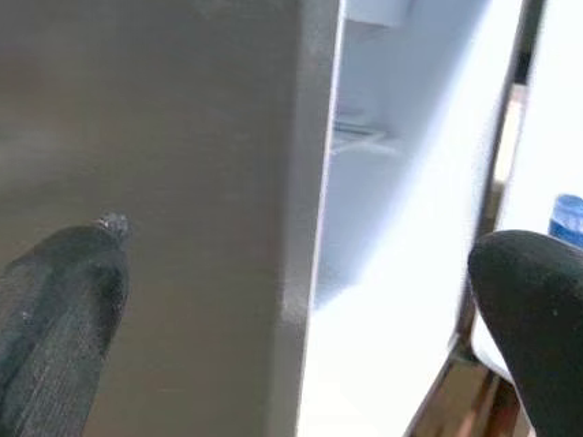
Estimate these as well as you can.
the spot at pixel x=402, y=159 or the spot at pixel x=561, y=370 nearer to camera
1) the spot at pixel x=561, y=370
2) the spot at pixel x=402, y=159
1
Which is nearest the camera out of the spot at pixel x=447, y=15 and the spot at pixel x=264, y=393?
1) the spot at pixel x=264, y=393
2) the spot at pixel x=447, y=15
1
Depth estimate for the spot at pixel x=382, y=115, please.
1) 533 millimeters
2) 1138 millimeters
1
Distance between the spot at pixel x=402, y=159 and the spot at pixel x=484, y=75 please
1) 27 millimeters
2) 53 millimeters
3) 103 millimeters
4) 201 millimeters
3
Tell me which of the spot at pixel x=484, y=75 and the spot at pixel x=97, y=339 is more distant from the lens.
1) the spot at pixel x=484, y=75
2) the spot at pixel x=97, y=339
1
